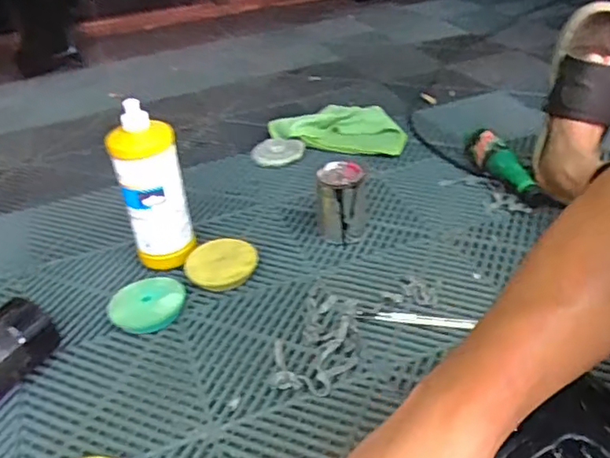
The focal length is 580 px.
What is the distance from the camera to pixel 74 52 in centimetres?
160.4

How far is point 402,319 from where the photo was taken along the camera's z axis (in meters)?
0.71

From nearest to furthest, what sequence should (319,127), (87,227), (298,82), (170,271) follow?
(170,271)
(87,227)
(319,127)
(298,82)

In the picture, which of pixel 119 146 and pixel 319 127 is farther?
pixel 319 127

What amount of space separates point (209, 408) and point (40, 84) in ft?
4.14

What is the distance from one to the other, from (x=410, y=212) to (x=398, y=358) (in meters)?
0.30

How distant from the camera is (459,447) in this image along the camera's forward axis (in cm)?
26.1

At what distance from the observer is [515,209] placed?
34.26 inches

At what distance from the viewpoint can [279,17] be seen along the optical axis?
1.86 meters

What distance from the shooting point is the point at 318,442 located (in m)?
0.59

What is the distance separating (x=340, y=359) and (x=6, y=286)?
0.51 meters

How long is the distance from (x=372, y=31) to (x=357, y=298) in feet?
3.41

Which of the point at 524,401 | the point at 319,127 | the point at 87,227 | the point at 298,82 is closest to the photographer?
the point at 524,401

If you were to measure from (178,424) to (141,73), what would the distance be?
115.1 cm

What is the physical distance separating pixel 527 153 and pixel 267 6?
1146 millimetres

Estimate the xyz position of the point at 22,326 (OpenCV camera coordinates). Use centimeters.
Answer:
(-32.8, 11.3, 66.2)

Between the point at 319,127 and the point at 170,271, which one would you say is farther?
the point at 319,127

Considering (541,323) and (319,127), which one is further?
(319,127)

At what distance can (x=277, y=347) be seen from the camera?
696mm

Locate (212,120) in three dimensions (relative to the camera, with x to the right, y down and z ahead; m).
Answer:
(-0.195, -0.230, 1.209)

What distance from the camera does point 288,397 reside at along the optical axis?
632 millimetres

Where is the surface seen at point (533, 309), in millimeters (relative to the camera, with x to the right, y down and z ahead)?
(115, 41, 291)

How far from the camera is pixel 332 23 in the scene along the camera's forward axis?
1.64 metres
